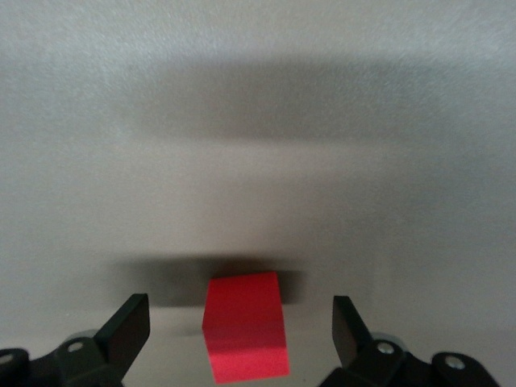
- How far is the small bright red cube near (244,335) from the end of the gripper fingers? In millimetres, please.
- 28 mm, roughly.
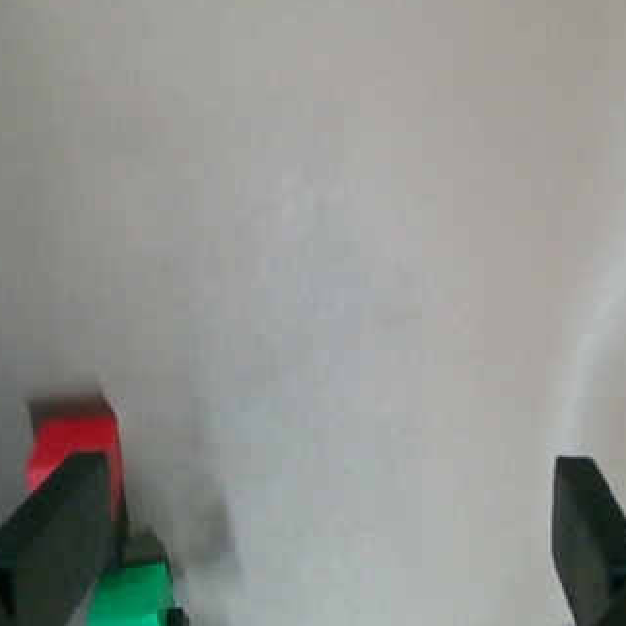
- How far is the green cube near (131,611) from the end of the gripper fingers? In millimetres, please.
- 301 mm, roughly.
